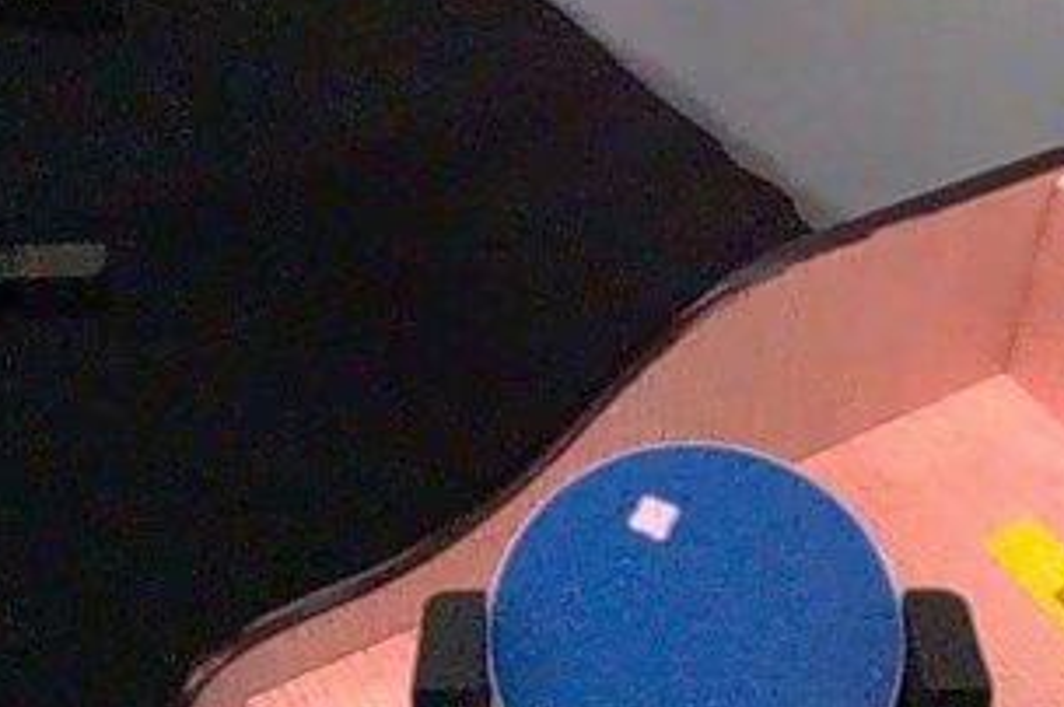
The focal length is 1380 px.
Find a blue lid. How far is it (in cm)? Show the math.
Pixel: (698, 635)
Endpoints: (491, 640), (901, 640)
Apparent size = 901 − 491 = 410 px
Physical size ≈ 4.5 cm
Distance from the camera = focal length × physical size ÷ apparent size = 1380 × 4.5 ÷ 410 = 15.1 cm
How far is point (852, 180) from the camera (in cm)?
46.9
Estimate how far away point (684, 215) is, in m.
0.485
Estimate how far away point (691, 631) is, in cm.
15.2
